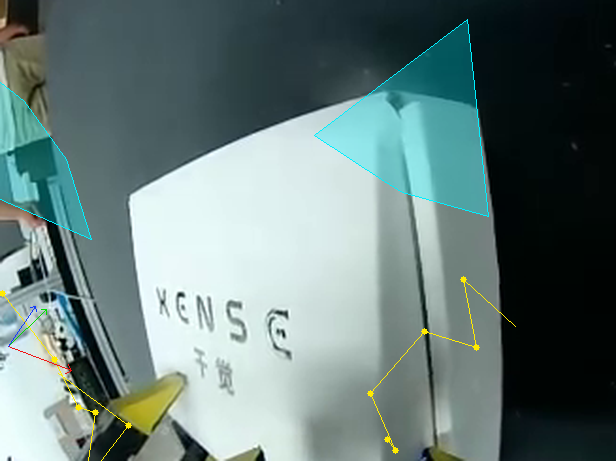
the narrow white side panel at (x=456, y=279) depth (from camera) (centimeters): 9.3
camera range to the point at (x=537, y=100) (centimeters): 9.5
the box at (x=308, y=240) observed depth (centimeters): 10.5
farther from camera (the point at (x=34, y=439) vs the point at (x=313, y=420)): point at (x=34, y=439)
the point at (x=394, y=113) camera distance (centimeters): 8.7
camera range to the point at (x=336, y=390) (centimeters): 10.1
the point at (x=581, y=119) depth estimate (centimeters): 8.7
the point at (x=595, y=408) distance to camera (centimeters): 9.3
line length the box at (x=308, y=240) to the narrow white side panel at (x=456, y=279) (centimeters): 4.0
